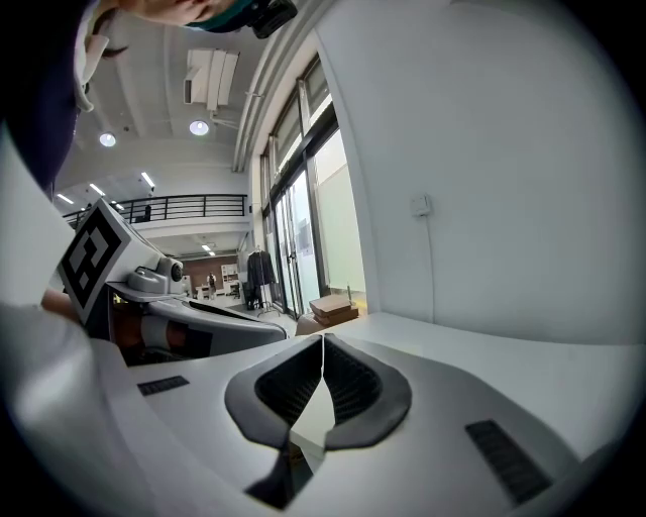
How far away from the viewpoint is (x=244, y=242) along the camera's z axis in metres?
4.81

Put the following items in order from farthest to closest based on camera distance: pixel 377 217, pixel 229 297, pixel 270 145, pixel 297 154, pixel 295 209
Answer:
pixel 229 297 > pixel 270 145 > pixel 295 209 > pixel 297 154 > pixel 377 217

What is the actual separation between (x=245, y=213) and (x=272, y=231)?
2.23 m

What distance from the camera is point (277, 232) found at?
319.2 cm

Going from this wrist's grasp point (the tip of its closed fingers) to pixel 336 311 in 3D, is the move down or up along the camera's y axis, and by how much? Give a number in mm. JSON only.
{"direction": "down", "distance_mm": 238}

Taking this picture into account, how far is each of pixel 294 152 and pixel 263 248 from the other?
2641mm

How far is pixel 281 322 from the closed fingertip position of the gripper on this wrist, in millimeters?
2884

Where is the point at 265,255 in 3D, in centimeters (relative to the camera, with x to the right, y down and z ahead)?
(-116.9, -7.9, 304.6)

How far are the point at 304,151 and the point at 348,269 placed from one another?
5.456 feet

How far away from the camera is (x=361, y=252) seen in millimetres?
861

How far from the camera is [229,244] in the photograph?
478.5 centimetres

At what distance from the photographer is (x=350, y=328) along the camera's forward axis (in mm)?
641

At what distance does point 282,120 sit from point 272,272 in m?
3.66

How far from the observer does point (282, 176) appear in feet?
8.08

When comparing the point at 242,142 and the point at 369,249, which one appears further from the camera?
the point at 242,142

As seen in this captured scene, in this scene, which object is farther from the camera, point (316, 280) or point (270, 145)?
point (270, 145)

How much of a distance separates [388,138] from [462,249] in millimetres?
652

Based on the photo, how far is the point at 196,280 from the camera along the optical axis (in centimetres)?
424.6

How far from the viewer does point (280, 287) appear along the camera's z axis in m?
3.17

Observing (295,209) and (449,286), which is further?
(295,209)

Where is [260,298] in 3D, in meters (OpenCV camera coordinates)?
(-1.547, 0.975, 3.621)

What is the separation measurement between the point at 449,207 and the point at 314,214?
1521mm

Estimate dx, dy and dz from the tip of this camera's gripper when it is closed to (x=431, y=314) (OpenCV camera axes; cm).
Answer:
(48.5, 18.7, 45.3)

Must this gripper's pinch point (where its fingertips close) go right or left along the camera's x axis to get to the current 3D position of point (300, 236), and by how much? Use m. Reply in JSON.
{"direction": "left", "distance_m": 0.328}

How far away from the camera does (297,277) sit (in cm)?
244.3

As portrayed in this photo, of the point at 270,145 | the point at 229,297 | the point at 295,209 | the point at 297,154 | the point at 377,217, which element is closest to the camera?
the point at 377,217

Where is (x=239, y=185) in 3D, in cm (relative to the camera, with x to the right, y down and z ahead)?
(-292.0, -264.2, 468.1)
